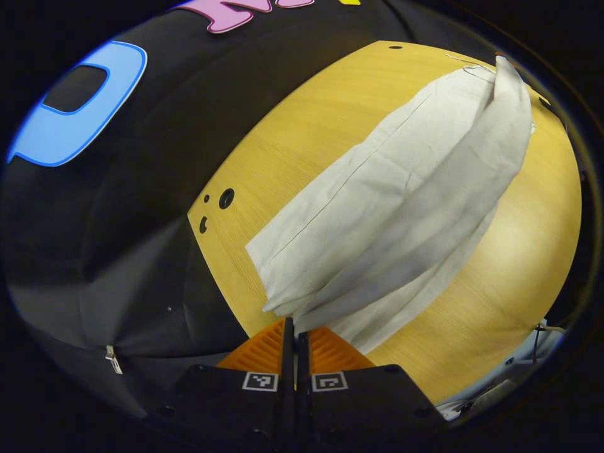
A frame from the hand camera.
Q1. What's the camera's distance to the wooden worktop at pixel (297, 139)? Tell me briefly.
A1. I'd say 388 millimeters.

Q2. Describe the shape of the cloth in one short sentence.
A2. The cloth is a long, folded strip, roughly rectangular.

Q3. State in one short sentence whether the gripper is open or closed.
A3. The gripper looks closed, with its fingers close together.

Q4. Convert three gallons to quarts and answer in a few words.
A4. Twelve quarts

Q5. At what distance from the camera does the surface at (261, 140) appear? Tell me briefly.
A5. It's about 449 millimeters away.

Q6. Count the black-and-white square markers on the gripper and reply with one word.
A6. Two

